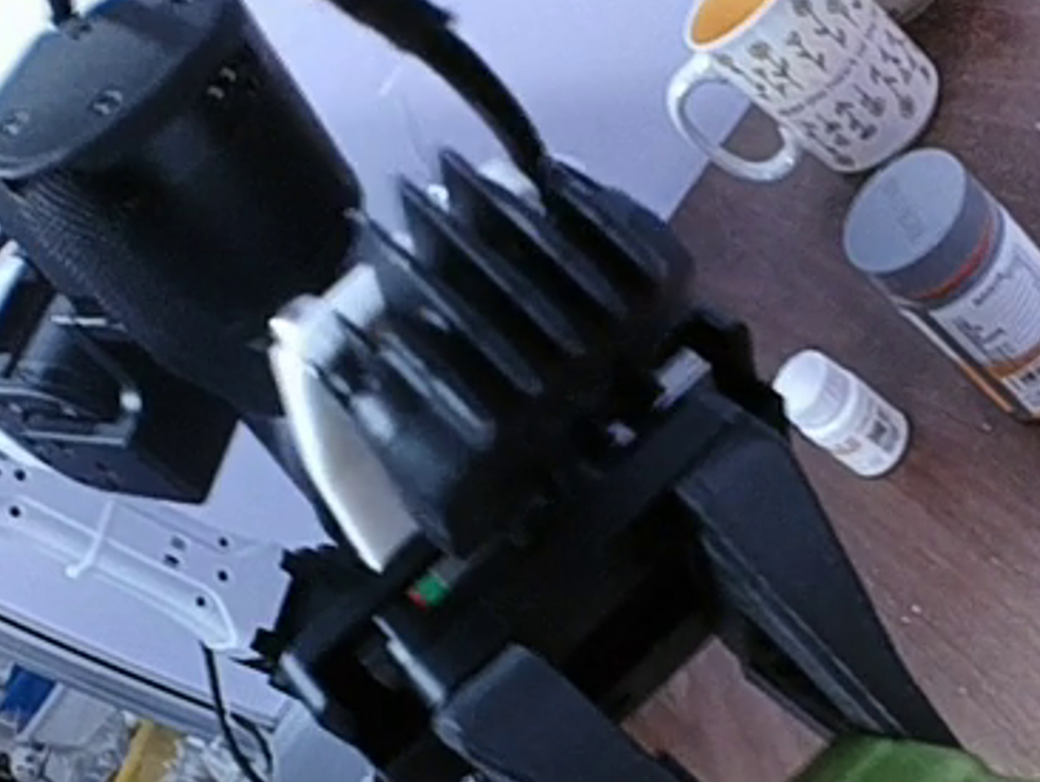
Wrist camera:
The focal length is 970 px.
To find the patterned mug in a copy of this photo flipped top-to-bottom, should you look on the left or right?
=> right
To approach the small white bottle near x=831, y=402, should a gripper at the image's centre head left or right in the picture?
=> right
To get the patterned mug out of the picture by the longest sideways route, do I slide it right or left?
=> left
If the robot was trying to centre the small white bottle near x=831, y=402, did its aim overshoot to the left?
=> yes
